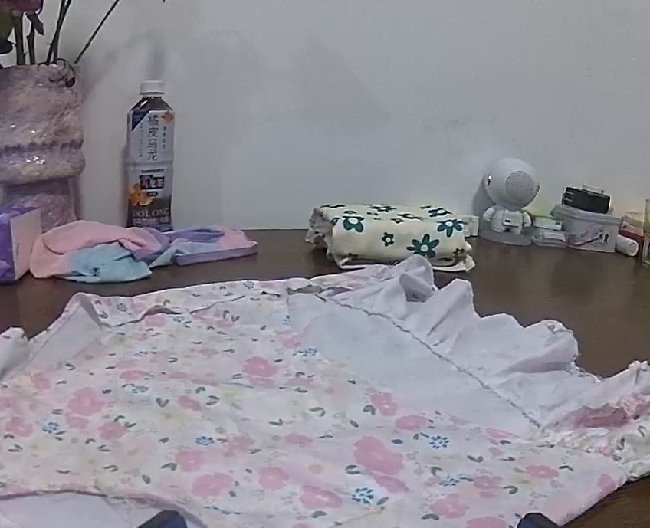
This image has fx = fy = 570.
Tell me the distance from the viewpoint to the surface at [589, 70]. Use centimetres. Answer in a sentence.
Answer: From where the picture was taken, the surface at [589, 70] is about 86.9 cm away.
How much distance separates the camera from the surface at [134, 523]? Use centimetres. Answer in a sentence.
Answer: The surface at [134, 523] lies at roughly 20.9 cm from the camera.
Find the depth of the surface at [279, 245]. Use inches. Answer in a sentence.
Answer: Seen from the camera, the surface at [279, 245] lies at a depth of 28.2 in.
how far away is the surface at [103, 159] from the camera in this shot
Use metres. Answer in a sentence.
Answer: Measured from the camera, the surface at [103, 159] is 0.760 m away.
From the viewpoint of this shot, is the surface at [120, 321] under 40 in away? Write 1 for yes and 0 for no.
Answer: 1
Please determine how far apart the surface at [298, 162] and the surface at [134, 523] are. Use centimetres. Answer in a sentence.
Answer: From the surface at [298, 162] to the surface at [134, 523] it is 66.9 cm.
